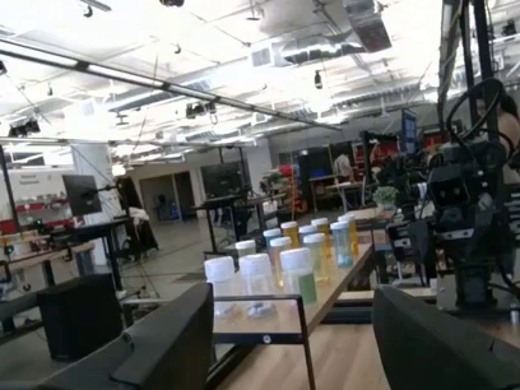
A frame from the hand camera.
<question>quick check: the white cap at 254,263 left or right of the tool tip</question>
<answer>Left</answer>
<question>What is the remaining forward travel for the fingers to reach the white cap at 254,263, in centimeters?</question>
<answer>About 29.1 centimeters</answer>
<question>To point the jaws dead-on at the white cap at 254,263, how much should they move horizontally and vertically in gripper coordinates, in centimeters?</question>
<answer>Left by 2.1 centimeters, down by 11.8 centimeters</answer>
